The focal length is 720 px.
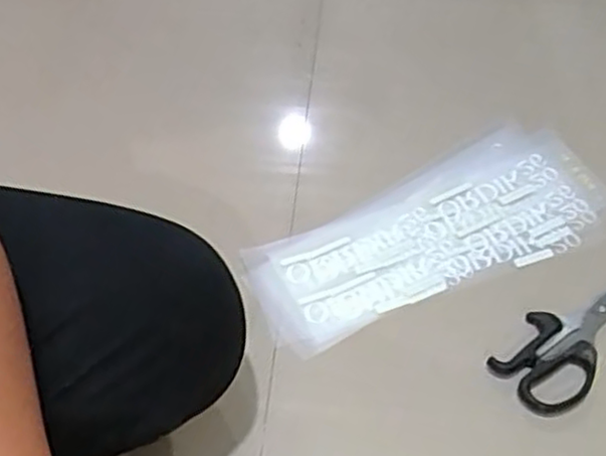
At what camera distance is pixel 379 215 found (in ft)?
2.088

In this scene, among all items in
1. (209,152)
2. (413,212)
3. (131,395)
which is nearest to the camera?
(131,395)

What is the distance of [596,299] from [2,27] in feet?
2.576

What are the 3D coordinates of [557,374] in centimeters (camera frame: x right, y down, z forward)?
(18.3, 10.6, 54.2)

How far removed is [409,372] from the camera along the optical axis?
0.544 metres

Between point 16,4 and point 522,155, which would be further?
point 16,4

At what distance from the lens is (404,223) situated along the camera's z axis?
63.2 cm

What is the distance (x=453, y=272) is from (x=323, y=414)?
0.165m

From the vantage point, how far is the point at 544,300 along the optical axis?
57.8 centimetres

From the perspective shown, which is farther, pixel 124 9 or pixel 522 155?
pixel 124 9

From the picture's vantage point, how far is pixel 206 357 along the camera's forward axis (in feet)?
1.486

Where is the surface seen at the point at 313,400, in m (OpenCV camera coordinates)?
(0.007, 0.125, 0.535)

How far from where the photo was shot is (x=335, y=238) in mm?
617

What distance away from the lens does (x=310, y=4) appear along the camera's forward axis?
81.9 centimetres

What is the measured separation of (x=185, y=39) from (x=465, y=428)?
56.2 centimetres

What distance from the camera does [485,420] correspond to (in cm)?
52.9

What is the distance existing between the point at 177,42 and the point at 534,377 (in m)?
0.561

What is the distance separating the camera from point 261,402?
536mm

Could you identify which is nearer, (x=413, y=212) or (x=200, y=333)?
(x=200, y=333)

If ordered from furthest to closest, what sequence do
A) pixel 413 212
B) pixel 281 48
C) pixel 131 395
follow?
pixel 281 48
pixel 413 212
pixel 131 395

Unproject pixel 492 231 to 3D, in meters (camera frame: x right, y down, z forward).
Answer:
(0.161, 0.002, 0.627)

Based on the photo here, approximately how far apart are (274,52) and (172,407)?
0.488 metres

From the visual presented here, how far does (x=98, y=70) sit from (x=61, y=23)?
78 millimetres
